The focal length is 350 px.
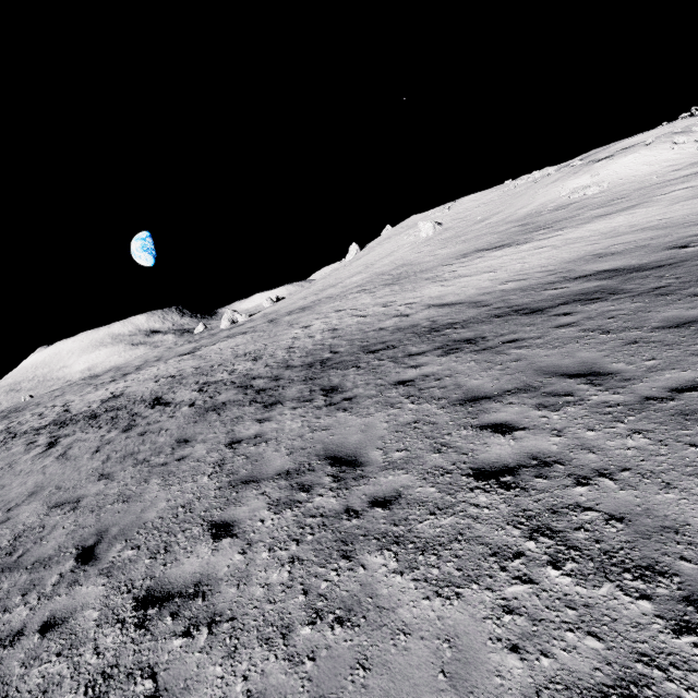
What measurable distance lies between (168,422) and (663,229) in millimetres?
21637

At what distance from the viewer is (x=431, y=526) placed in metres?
3.62

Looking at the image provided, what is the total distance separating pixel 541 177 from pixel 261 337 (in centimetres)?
4408

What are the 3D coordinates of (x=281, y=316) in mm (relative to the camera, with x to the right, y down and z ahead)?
(-7760, -3722, 40375)

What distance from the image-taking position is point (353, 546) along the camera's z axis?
370cm

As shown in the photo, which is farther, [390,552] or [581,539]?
[390,552]

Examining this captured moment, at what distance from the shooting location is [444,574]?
9.98 feet

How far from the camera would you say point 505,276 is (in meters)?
17.4

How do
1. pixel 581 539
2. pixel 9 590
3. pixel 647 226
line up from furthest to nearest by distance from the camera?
pixel 647 226 > pixel 9 590 > pixel 581 539

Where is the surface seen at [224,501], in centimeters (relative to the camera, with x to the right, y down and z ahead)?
(-198, 241, 553)

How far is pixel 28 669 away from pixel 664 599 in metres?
5.71

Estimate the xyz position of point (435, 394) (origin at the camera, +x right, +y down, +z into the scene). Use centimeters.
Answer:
(171, 89, 686)

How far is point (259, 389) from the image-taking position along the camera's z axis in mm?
12258

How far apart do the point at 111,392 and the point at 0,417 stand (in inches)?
1289

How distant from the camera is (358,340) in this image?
14875 mm

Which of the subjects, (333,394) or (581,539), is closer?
(581,539)

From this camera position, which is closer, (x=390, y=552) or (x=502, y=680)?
(x=502, y=680)

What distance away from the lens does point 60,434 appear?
55.7 ft

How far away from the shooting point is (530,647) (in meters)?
2.32

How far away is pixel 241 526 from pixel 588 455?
4.37 meters

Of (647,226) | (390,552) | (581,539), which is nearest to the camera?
(581,539)

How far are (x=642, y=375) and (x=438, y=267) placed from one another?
24132 millimetres

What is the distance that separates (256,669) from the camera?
109 inches
